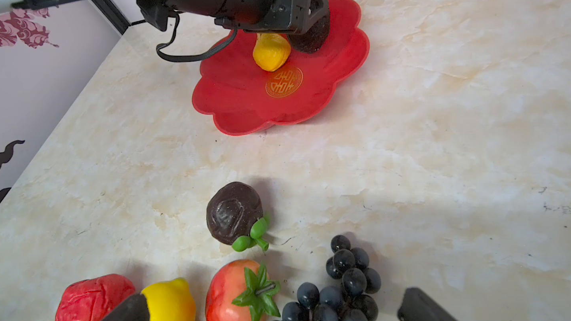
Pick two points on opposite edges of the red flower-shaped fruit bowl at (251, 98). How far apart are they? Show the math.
Real size ≈ 24.3 cm
Opposite edges: (193, 106), (368, 40)
Apparent size = √((368 − 193)² + (106 − 40)²) = 187 px
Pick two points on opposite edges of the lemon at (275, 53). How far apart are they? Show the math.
Real size ≈ 5.2 cm
Opposite edges: (254, 47), (288, 57)
Apparent size = √((288 − 254)² + (57 − 47)²) = 35 px
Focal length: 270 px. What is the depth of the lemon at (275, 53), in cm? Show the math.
Distance = focal length × real size / apparent size = 270 × 5.2 / 35 = 40.1 cm
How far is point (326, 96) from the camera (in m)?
0.315
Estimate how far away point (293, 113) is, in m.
0.370
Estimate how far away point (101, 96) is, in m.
0.613
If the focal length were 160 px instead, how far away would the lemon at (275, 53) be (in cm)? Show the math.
Distance = focal length × real size / apparent size = 160 × 5.2 / 35 = 23.8 cm
